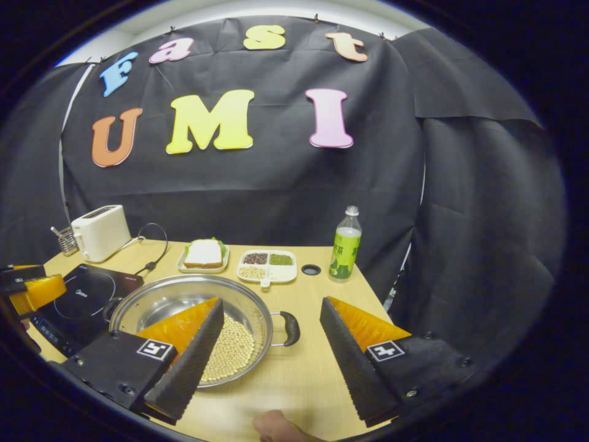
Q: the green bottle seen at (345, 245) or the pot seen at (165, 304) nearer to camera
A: The pot.
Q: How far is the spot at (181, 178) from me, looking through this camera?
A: 680mm.
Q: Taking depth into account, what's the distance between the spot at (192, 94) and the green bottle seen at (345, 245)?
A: 864mm.
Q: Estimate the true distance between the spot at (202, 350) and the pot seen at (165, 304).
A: 301mm.
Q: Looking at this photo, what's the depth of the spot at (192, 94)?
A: 582mm.
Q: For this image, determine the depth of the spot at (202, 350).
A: 76mm.
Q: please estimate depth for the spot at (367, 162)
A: 731mm.
